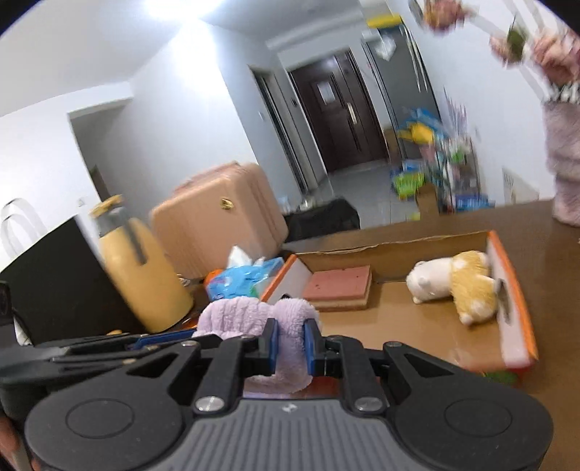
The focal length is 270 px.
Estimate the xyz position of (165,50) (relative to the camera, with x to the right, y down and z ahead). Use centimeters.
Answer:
(-148.7, -250.1, 219.1)

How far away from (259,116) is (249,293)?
3.055 m

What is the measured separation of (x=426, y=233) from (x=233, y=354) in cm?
51.7

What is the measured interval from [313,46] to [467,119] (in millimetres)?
3462

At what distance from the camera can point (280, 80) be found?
3683 millimetres

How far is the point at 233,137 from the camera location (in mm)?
2609

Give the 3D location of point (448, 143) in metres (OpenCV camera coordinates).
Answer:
(1.132, -0.855, 1.564)

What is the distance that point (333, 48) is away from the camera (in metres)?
3.414

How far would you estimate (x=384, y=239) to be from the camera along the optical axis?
54.8 centimetres

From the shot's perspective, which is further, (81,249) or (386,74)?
(386,74)

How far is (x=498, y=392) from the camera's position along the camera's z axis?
0.165 feet

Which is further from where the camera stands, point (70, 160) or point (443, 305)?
point (70, 160)

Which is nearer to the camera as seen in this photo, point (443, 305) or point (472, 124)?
point (443, 305)

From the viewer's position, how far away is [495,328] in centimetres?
25.1

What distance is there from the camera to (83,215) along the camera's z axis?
2.162m

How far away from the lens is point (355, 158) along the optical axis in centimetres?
440.9

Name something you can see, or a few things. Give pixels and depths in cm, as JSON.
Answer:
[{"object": "white-and-yellow stuffed animal", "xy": [453, 283], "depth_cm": 30.0}, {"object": "flat pink sponge block", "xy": [339, 286], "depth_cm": 40.7}, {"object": "open orange-rimmed cardboard box", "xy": [515, 301], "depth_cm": 20.3}]

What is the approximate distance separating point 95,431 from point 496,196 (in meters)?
1.844
